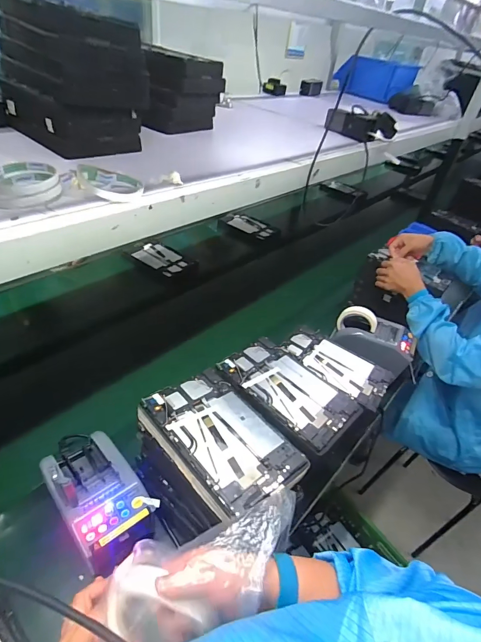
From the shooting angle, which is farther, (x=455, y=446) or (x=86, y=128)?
(x=455, y=446)

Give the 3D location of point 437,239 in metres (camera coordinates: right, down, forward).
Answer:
(0.603, -0.238, 1.117)

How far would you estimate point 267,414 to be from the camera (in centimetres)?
57.2

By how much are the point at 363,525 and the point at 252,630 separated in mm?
1068

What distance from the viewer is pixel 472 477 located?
1085 millimetres

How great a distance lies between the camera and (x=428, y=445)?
3.560 feet

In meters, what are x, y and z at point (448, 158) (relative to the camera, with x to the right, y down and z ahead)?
(0.896, -0.685, 1.618)

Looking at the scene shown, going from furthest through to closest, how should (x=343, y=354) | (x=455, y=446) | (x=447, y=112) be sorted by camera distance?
(x=447, y=112) > (x=455, y=446) > (x=343, y=354)

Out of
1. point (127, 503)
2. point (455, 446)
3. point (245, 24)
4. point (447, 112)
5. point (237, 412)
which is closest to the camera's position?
point (127, 503)

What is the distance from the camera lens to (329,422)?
592mm

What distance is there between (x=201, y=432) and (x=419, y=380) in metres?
0.942

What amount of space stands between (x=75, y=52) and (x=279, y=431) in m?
0.641

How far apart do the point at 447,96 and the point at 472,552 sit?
1872mm

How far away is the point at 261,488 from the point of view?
1.490 ft

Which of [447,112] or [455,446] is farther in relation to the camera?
[447,112]

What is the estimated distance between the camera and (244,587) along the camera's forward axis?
0.269m

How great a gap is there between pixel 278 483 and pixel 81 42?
27.22 inches

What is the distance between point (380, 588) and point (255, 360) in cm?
42.7

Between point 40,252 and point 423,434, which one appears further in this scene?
point 423,434

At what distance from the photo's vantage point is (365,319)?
92.3cm

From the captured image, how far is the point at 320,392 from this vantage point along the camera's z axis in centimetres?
64.9

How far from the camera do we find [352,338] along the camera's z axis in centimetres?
94.5

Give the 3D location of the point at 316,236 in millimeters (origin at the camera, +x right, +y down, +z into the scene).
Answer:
(410, -441, 1964)
